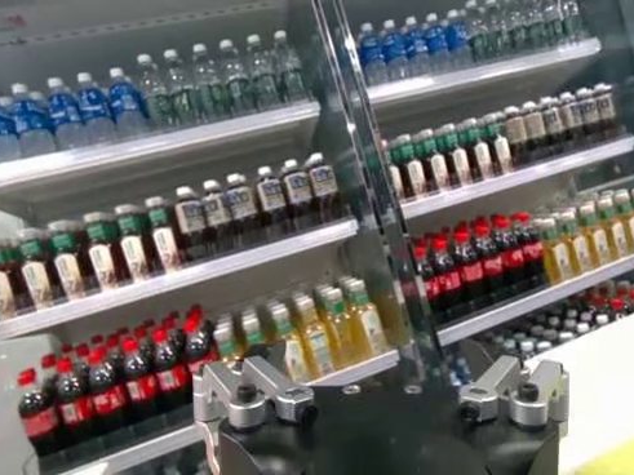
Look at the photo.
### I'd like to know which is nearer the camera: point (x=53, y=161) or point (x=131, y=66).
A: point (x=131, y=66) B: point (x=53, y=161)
B

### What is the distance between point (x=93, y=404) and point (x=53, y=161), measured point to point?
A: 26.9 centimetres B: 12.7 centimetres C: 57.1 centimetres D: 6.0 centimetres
C

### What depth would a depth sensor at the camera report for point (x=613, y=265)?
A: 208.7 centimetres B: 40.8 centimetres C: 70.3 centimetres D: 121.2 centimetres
D

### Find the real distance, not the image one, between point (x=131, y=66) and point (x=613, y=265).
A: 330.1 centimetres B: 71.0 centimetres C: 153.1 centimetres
C

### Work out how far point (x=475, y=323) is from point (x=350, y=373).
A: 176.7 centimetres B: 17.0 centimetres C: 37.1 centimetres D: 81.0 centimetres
C

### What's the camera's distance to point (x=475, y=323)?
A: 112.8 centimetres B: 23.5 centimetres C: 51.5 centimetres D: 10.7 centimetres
A

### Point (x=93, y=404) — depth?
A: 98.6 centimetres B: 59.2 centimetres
A

